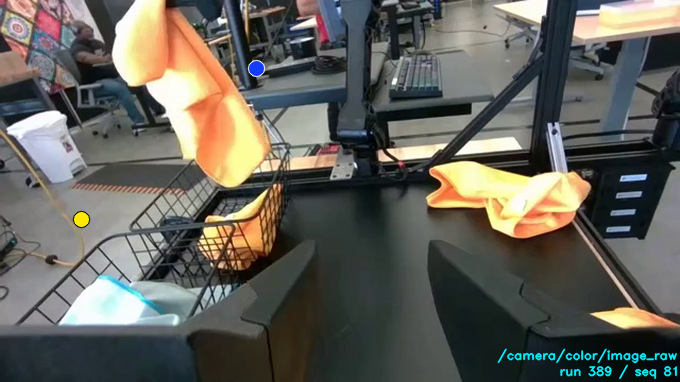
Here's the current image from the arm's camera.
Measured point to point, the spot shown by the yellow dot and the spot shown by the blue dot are 7.8 feet apart.
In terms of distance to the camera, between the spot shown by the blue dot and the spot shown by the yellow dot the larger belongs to the spot shown by the yellow dot.
